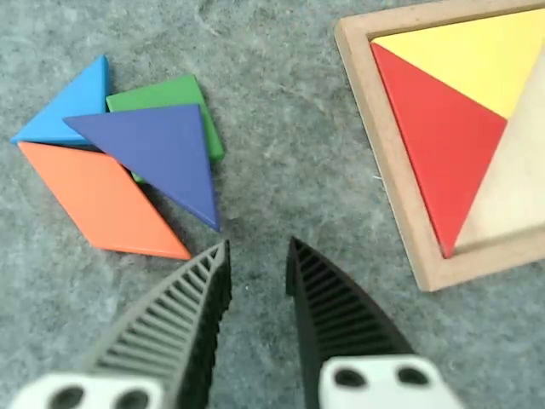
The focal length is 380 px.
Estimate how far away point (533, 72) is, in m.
0.165
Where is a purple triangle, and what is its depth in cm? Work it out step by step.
Position in the image: (159, 142)
Endpoints: (140, 175), (190, 105)
Apparent size = sqrt((190 - 140)**2 + (175 - 105)**2) = 86 px
Physical size ~ 3.1 cm
Depth = focal length * physical size / apparent size = 380 * 3.1 / 86 = 13.7 cm
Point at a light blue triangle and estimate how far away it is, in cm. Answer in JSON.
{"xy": [83, 95], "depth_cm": 13.9}
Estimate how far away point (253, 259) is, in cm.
14.1
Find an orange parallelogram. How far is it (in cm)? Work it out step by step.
Position in the image: (114, 215)
Endpoints: (74, 223), (131, 179)
Apparent size = sqrt((131 - 74)**2 + (223 - 179)**2) = 72 px
Physical size ~ 2.4 cm
Depth = focal length * physical size / apparent size = 380 * 2.4 / 72 = 12.7 cm
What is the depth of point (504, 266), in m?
0.146
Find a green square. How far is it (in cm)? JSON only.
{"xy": [179, 91], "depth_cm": 14.4}
